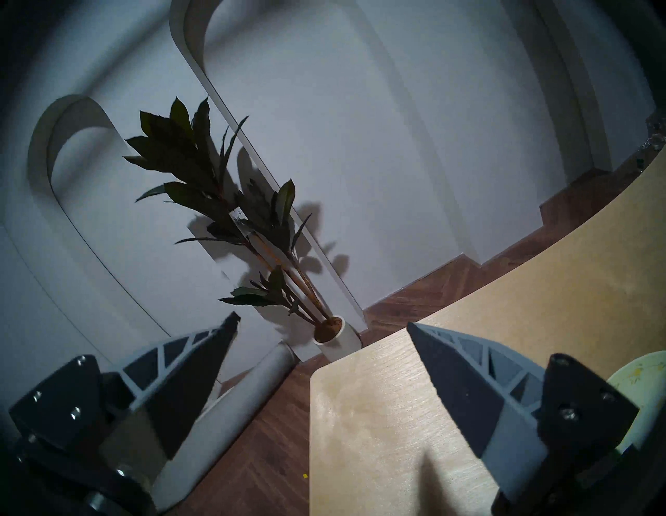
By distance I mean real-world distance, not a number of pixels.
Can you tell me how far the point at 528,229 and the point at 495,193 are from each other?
36.9 centimetres

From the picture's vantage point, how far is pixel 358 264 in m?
1.647

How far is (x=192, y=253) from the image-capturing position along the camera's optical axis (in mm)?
1531

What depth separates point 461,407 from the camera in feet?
0.247

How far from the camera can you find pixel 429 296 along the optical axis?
1.523m

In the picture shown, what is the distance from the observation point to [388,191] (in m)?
1.479

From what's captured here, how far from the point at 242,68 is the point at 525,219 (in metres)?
1.814

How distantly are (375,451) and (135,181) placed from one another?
1.718 m

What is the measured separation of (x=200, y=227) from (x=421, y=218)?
4.246ft

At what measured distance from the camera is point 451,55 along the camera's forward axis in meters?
1.048

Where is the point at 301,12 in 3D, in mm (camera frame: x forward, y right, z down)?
(1089, -126, -1242)

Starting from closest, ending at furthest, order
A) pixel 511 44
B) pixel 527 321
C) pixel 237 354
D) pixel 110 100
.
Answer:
pixel 527 321 → pixel 110 100 → pixel 511 44 → pixel 237 354

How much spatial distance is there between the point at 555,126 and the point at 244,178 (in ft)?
6.525

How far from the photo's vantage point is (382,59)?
44.38 inches

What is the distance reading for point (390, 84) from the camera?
48.07 inches

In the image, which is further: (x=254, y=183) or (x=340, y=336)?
(x=340, y=336)

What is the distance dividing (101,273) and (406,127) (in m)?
2.099

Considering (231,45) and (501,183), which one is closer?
(231,45)

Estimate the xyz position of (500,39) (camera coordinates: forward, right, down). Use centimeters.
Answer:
(115.9, 102.6, -127.9)

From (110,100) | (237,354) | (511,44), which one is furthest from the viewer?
(237,354)

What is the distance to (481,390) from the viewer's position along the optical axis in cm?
6.5

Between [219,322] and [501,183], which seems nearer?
[501,183]

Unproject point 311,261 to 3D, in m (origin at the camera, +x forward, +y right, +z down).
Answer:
(1.404, -0.083, 0.030)
